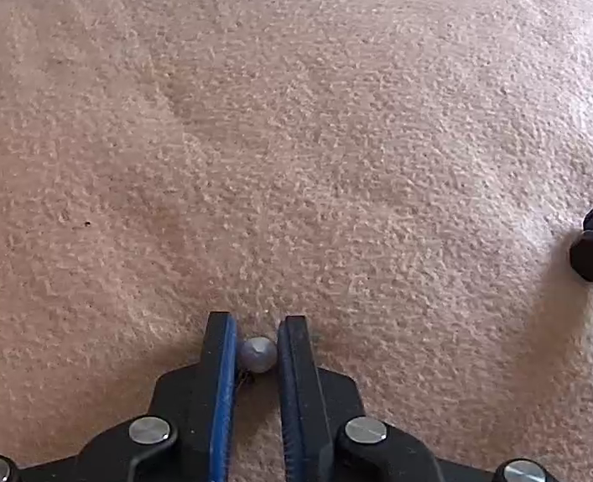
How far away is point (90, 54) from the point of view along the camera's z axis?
0.166 metres

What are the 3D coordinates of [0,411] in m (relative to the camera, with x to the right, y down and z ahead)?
(-0.068, 0.042, 0.102)

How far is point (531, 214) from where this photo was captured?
0.163m

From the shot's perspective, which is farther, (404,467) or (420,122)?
(420,122)

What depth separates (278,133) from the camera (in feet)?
0.523

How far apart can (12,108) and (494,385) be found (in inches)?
6.65

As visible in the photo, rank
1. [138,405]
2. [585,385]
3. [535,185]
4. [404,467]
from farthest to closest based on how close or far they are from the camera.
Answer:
[535,185] → [585,385] → [138,405] → [404,467]

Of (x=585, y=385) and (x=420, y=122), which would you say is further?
(x=420, y=122)

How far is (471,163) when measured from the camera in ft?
0.556

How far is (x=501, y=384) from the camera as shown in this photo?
0.130 meters

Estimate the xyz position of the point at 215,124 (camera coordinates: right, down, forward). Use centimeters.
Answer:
(-2.5, -3.6, 15.7)

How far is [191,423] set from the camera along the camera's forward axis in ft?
0.269

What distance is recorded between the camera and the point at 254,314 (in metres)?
0.128

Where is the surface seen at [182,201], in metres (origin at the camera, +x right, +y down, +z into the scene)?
(-0.032, -0.011, 0.141)

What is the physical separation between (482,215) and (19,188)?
0.142 metres

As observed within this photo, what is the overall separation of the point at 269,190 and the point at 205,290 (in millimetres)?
37

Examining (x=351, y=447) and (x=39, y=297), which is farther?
(x=39, y=297)

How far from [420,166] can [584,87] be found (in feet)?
0.388

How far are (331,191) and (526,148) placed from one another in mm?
84

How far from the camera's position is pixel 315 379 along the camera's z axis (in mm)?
96

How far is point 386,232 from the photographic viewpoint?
0.148m

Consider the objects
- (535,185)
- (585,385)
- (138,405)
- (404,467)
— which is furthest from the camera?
(535,185)
